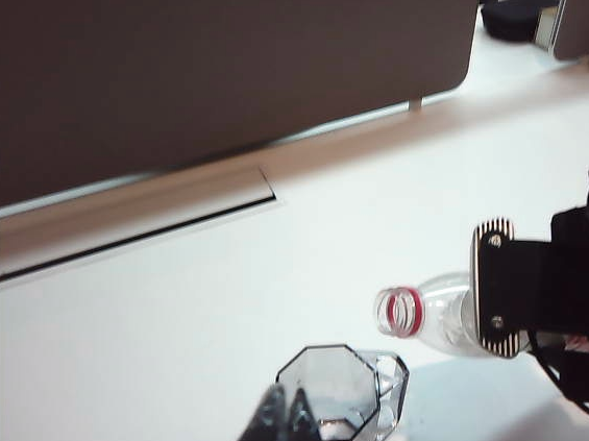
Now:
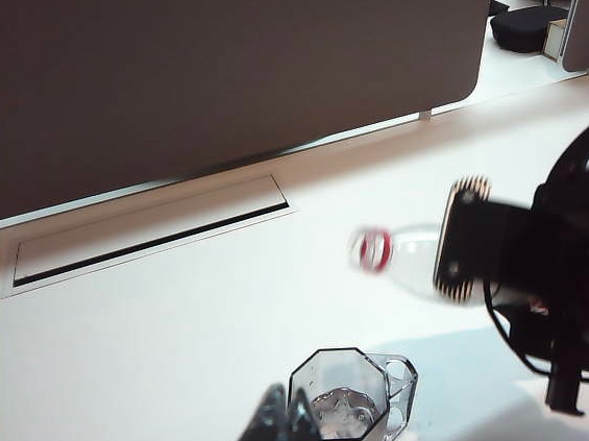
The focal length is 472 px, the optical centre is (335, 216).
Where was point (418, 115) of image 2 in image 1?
[408, 105]
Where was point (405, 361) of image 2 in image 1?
[395, 357]
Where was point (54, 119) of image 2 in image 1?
[30, 109]
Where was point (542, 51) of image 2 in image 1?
[533, 40]
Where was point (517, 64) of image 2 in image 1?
[508, 53]
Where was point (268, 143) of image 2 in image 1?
[255, 134]
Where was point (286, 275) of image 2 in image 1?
[273, 270]
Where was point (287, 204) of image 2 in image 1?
[274, 197]
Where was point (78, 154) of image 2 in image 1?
[56, 146]
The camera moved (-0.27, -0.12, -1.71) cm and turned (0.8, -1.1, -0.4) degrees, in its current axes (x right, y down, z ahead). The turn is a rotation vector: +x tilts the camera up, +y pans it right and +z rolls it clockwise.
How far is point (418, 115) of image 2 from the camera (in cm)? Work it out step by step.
In image 1: (408, 105)
Lens distortion: small
With the camera's turn undone = (408, 105) rotated by (-0.8, 1.1, 0.4) degrees = (418, 112)
Parallax in y = 112 - 115 = -3 px, too small to triangulate
Estimated depth ≈ 90.1 cm
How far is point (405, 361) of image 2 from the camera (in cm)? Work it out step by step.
In image 1: (395, 357)
Lens distortion: small
With the camera's turn undone = (395, 357) rotated by (-0.8, 1.1, 0.4) degrees = (403, 365)
Parallax in y = 365 - 361 = 4 px, too small to triangulate
Estimated depth ≈ 39.5 cm
